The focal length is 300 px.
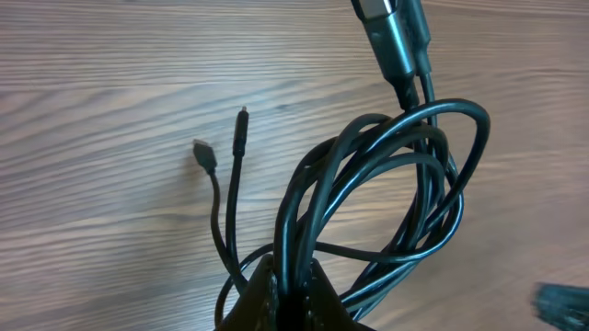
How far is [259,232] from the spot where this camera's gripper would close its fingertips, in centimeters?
22.5

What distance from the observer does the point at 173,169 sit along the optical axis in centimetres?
29.3

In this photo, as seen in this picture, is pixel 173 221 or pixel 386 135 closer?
pixel 386 135

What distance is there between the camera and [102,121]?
0.910ft

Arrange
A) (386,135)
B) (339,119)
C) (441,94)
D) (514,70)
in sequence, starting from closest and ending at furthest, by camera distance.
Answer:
(386,135) → (339,119) → (441,94) → (514,70)

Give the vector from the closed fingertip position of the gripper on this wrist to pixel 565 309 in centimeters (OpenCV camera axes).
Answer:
(16.0, 5.1, 8.0)

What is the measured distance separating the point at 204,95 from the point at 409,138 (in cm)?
24.6

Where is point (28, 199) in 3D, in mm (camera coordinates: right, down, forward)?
(-232, 29, 258)

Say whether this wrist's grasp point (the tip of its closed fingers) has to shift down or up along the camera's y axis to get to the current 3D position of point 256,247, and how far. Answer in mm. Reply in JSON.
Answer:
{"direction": "down", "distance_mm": 52}

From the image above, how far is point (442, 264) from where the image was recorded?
1.244 feet

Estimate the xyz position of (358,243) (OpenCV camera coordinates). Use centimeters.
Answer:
(7.3, 8.9, 34.6)

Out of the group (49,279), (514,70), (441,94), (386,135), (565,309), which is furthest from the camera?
(514,70)

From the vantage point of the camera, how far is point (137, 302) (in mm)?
278

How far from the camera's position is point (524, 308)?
41.5 cm

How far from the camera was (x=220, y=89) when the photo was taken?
12.20 inches

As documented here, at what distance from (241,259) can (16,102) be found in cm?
24.7

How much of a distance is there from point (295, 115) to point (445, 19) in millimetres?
257

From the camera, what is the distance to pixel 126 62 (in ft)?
0.937

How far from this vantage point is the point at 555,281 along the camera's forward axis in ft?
1.426

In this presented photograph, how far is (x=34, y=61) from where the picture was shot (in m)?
0.264

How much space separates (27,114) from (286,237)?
29.9 centimetres

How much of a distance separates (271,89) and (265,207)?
12.7 cm

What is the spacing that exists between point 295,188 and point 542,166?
1.655 ft

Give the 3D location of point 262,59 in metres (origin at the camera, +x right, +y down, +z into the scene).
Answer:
(-0.036, -0.116, 0.325)

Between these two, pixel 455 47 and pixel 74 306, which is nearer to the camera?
pixel 74 306

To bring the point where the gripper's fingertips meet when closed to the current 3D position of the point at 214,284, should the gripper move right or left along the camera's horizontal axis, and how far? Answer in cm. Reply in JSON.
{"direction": "left", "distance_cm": 8.0}

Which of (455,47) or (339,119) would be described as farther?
(455,47)
